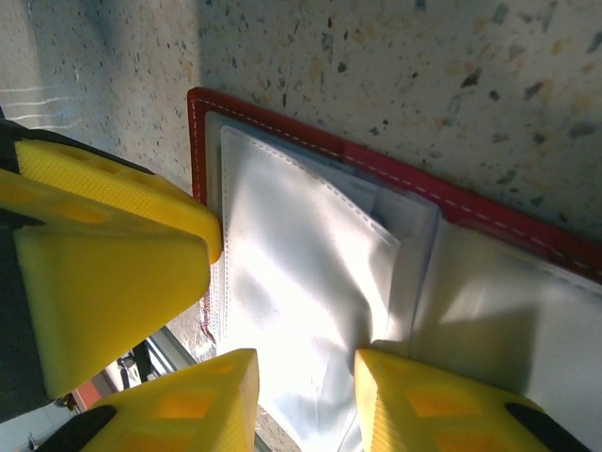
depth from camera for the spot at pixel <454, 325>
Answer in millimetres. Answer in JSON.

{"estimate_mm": 71}

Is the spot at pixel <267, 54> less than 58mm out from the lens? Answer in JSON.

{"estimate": false}

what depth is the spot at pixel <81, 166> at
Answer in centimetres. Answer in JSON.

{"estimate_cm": 10.6}

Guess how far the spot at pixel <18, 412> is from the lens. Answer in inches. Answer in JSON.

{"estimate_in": 2.7}

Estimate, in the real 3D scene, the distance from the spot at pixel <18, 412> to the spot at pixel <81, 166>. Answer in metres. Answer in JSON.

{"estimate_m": 0.065}

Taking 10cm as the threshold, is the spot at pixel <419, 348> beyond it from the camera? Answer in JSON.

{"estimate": false}

